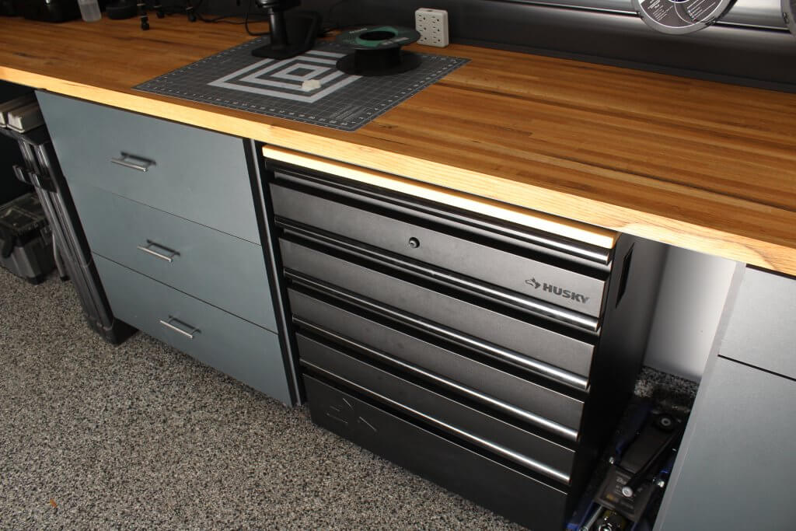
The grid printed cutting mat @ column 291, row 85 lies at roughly 189 cm from the camera.
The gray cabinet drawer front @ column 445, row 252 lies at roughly 167 cm from the camera.
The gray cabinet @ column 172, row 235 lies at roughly 210 cm from the camera.
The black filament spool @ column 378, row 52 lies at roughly 191 cm from the camera.
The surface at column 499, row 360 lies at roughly 175 cm from the camera.
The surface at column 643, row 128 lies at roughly 164 cm from the camera.
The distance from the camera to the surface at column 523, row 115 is 170 cm.
